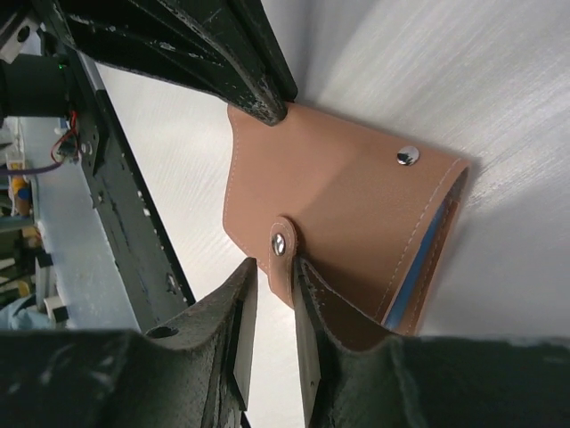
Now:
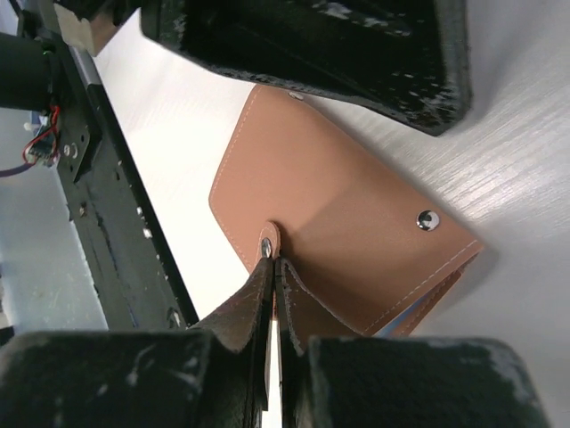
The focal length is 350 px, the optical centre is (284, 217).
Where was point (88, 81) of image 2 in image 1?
[96, 87]
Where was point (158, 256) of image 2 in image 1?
[155, 230]
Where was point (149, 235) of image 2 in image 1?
[147, 214]
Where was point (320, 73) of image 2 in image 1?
moved
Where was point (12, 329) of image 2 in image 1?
[65, 308]
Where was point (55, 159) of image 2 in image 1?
[79, 157]
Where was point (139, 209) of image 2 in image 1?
[139, 193]
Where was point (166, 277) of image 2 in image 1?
[162, 247]
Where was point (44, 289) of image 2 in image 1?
[83, 270]
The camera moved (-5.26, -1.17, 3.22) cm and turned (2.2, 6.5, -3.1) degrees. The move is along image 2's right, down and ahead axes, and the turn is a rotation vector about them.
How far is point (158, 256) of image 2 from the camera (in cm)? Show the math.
Match in image 1: (155, 230)
Lens distortion: small
Corrected for the turn = (155, 230) rotated by (-2.2, -6.5, 3.1) degrees = (107, 236)
Parallax in x = 107 − 158 = -51 px
Pixels from centre = 107 − 284 = -177 px
Depth = (focal length × move right − pixels from centre × move ahead) / parallax = (350 × (-5.26) − (-177) × 3.22) / (-51) = (-1841 − (-569.94)) / (-51) = -1271.06 / (-51) = 24.9 cm
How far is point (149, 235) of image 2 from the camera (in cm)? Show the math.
Match in image 1: (147, 214)
Lens distortion: small
Corrected for the turn = (147, 214) rotated by (-2.2, -6.5, 3.1) degrees = (99, 219)
Parallax in x = 99 − 149 = -50 px
Pixels from centre = 99 − 284 = -185 px
Depth = (focal length × move right − pixels from centre × move ahead) / parallax = (350 × (-5.26) − (-185) × 3.22) / (-50) = (-1841 − (-595.7)) / (-50) = -1245.3 / (-50) = 24.9 cm
